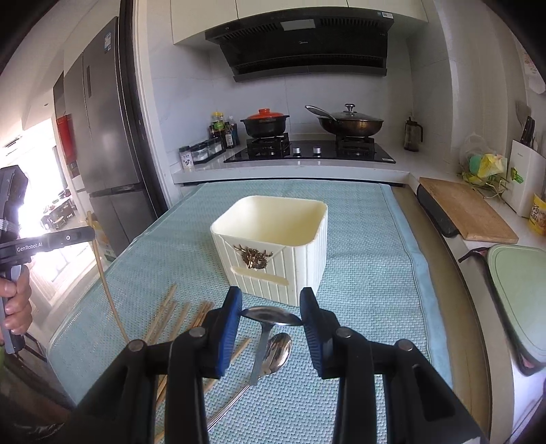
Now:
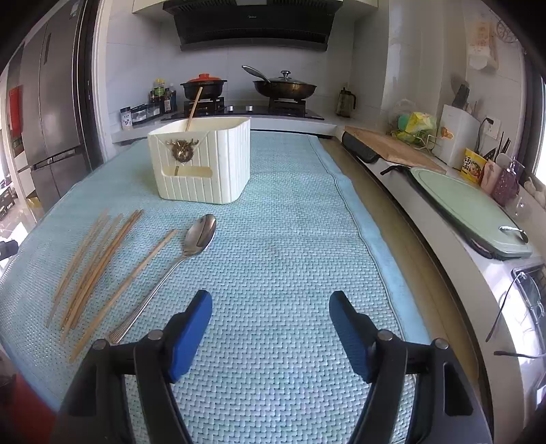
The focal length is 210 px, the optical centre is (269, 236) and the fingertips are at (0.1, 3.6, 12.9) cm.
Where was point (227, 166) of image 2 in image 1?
[305, 278]
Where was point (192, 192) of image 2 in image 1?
[265, 292]
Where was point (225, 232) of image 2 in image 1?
[299, 346]
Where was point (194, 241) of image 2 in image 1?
[268, 362]
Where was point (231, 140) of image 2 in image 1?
[310, 254]
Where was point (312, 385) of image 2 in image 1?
out of view
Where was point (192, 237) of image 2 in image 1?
[267, 358]
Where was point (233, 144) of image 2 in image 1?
[312, 256]
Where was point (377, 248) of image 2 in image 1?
[439, 361]
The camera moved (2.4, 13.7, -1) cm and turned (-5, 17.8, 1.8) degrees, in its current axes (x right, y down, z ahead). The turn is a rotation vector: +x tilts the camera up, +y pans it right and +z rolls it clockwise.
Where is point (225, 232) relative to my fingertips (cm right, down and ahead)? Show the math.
Same point in image 1: (299, 346)
Lens distortion: too large to triangulate
Depth by eye ≈ 28.8 cm
Right of the camera ≈ -6.2 cm
Down from the camera ≈ -0.6 cm
Offset = (right, down, depth) − fingertips = (-6.2, -0.6, 28.8) − (0.1, 3.6, 12.9) = (-6.3, -4.2, 15.9) cm
Would closing now pinch that exact spot? no
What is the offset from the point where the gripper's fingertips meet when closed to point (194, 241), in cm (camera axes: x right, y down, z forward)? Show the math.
Same point in image 1: (268, 362)
Lens distortion: too large to triangulate
Depth by eye ≈ 25.0 cm
Right of the camera ≈ -9.4 cm
Down from the camera ≈ 0.6 cm
Offset = (right, down, depth) − fingertips = (-9.4, 0.6, 25.0) − (0.1, 3.6, 12.9) = (-9.5, -3.0, 12.1) cm
Would closing now pinch that exact spot? no
